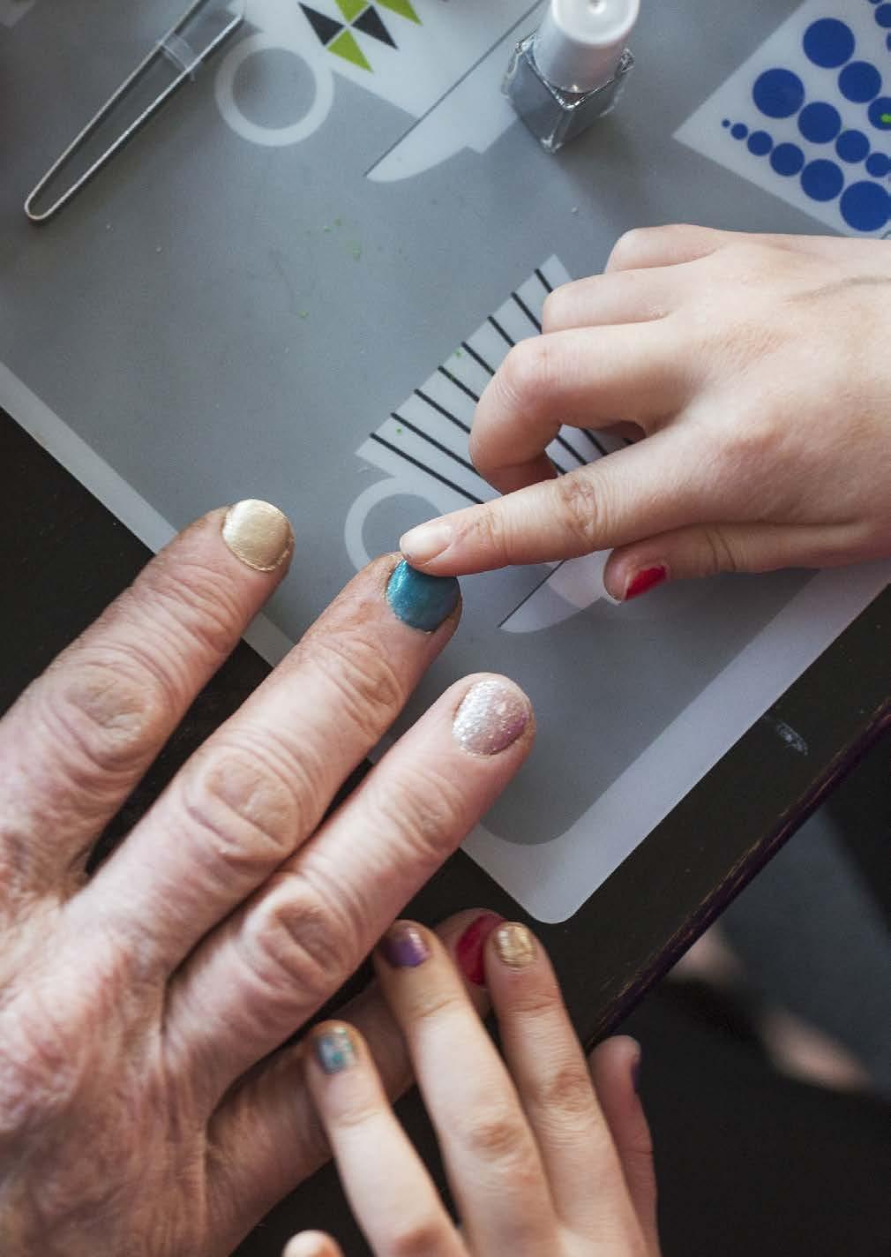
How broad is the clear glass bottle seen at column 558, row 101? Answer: Just about 2.7 cm.
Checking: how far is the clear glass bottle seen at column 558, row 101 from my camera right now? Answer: Around 37.2 cm.
